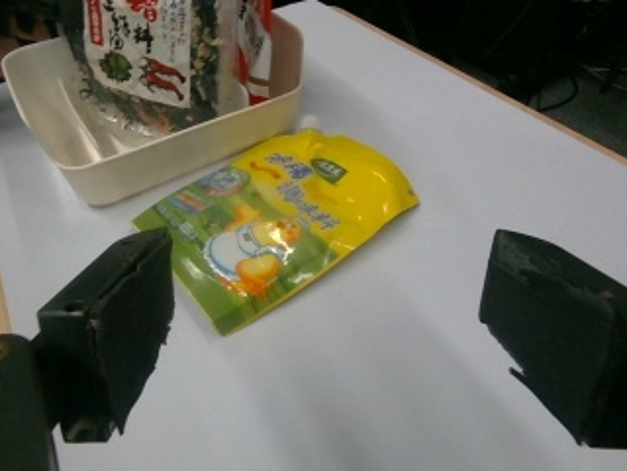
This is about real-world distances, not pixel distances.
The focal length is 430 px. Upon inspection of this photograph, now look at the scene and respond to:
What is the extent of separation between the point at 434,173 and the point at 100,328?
359mm

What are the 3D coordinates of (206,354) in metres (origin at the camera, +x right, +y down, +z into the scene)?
(-0.068, 0.076, 0.267)

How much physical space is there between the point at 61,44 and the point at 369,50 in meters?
0.35

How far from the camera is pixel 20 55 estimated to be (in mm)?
348

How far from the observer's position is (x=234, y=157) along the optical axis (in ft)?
1.29

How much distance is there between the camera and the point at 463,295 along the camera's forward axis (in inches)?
11.81

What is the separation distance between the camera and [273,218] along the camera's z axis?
314mm

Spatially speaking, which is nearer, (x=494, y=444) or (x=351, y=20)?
(x=494, y=444)

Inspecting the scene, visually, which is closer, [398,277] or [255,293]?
[255,293]

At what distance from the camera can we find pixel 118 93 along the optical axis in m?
0.36

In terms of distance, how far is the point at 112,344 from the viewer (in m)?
0.07

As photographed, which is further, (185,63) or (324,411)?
(185,63)

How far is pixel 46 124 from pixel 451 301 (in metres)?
0.37

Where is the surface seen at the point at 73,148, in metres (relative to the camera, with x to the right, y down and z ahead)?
(-0.228, -0.083, 0.388)

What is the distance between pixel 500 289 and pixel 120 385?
0.07 m

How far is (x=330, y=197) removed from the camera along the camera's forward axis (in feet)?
1.13

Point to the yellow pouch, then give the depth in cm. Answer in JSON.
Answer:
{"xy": [283, 220], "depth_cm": 31.4}

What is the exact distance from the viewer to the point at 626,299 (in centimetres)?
6.9
